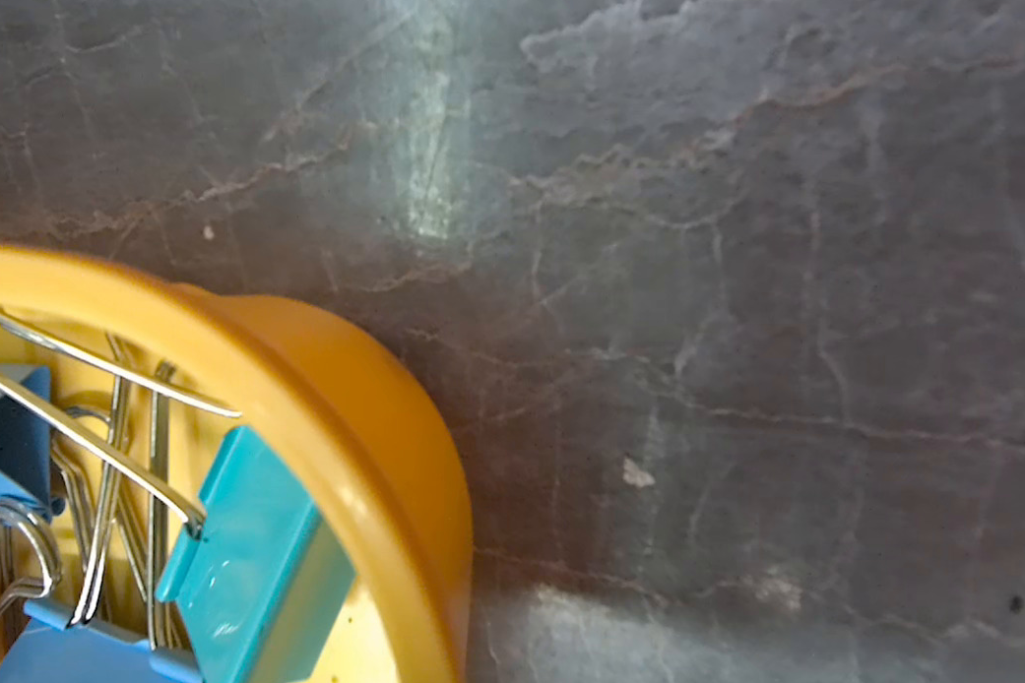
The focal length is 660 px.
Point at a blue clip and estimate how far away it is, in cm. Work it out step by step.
Pixel: (257, 582)
Endpoints: (202, 484), (306, 677)
Size in pixels = √((306 - 202)² + (677 - 484)²) = 219 px
Actual size ≈ 3.9 cm
Distance from the camera = focal length × actual size / size in pixels = 660 × 3.9 / 219 = 11.8 cm
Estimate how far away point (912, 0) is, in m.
0.100
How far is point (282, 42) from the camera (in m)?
0.126
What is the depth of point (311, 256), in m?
0.132
